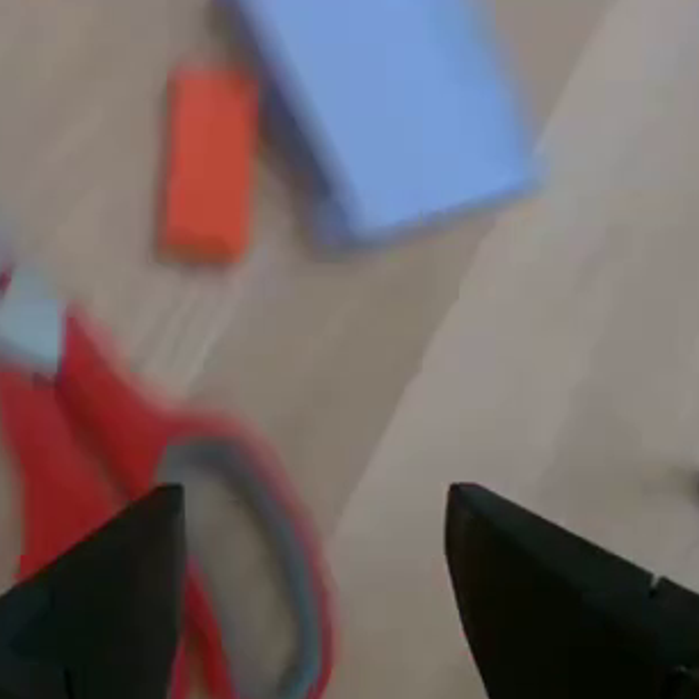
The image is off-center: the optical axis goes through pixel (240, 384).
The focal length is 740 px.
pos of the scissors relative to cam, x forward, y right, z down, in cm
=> (15.7, -3.5, 0.6)
